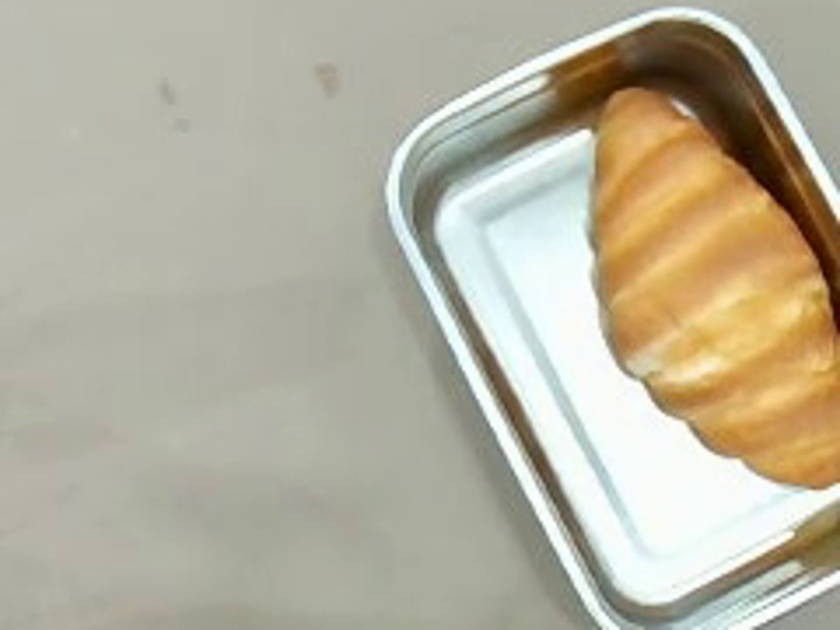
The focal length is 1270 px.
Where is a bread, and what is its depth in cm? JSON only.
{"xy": [708, 281], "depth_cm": 38.9}
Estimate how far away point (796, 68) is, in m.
0.441
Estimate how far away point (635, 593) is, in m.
0.423
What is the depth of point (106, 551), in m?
0.429
